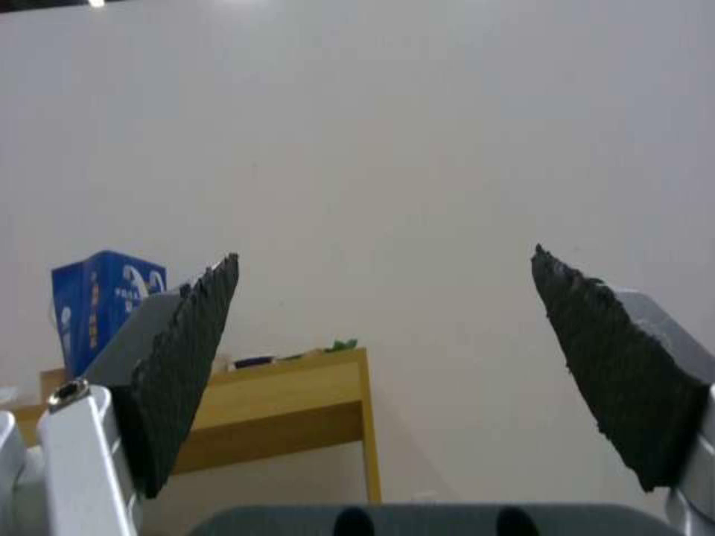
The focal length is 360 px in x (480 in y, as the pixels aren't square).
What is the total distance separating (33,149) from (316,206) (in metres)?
1.241

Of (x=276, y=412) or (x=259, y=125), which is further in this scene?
(x=259, y=125)

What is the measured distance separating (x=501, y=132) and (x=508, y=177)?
157 mm

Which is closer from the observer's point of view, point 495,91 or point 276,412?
point 276,412

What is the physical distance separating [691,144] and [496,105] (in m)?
0.864

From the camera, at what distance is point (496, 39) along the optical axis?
5.348 feet

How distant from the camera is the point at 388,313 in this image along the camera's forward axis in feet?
4.814

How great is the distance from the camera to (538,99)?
63.16 inches

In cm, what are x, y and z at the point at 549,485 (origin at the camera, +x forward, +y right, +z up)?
(137.7, 72.2, -61.9)

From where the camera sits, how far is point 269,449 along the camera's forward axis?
124.8 cm

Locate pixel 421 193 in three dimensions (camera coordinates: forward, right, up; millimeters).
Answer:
(1537, 263, 240)

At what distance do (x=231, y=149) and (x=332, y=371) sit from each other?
97.2 cm

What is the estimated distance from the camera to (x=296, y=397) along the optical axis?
954 mm

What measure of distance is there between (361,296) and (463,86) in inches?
32.81

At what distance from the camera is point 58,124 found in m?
1.563

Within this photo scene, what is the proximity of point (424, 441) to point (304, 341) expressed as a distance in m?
0.553

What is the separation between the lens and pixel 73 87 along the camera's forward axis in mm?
1582

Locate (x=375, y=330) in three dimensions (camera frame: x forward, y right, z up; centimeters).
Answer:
(145.7, 6.4, -18.5)

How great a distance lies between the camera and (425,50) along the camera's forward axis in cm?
161.3

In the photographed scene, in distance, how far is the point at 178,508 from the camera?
135.3cm
